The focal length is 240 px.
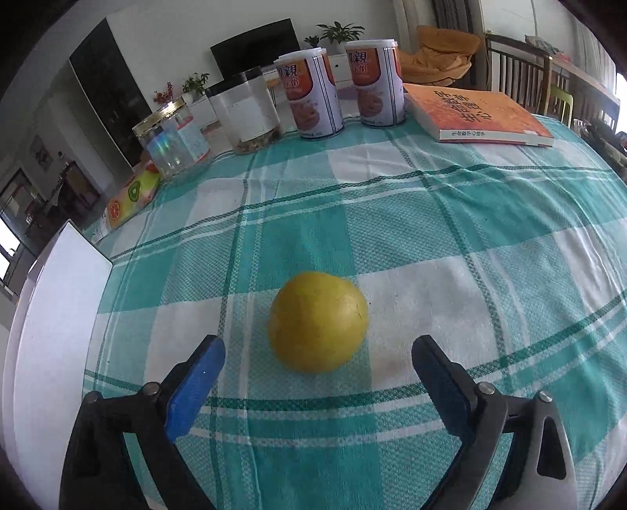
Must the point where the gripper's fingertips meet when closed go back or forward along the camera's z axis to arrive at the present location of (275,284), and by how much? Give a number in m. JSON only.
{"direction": "forward", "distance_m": 0.037}

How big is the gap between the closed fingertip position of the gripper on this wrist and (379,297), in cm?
4.4

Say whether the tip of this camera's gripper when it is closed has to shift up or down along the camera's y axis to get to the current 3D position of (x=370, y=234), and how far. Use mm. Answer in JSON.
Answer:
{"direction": "up", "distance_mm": 62}

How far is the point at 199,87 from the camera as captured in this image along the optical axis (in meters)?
1.795

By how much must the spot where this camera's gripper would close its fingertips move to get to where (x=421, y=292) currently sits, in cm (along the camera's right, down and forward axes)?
(6.2, -2.3, 0.7)

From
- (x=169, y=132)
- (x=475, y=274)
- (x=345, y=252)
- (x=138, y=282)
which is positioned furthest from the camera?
(x=169, y=132)

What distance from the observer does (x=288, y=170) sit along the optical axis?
0.246 metres

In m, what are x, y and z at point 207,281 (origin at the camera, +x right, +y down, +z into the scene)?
(-0.091, 0.009, 0.185)

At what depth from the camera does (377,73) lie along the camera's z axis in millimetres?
203

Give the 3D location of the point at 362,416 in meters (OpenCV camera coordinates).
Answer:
(0.023, 0.075, 0.107)

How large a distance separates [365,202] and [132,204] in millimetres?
360

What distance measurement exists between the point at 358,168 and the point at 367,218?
0.071m

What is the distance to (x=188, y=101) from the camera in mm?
1881

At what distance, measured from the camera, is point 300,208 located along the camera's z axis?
205 millimetres

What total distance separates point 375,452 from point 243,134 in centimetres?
36.0

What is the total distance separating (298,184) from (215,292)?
5.01 inches

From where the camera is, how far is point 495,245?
0.138m

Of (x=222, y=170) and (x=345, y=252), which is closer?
(x=345, y=252)

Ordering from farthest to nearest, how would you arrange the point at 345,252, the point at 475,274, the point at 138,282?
the point at 138,282, the point at 345,252, the point at 475,274

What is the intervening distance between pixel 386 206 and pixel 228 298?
0.461 ft

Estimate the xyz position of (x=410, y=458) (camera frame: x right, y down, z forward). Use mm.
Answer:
(47, 94, 87)

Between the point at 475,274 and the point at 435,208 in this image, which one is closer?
the point at 475,274

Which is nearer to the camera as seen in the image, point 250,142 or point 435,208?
point 435,208

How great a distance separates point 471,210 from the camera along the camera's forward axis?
161mm

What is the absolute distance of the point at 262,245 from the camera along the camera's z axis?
7.51 inches

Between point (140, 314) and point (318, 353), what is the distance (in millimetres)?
191

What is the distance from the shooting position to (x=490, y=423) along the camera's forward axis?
0.151 feet
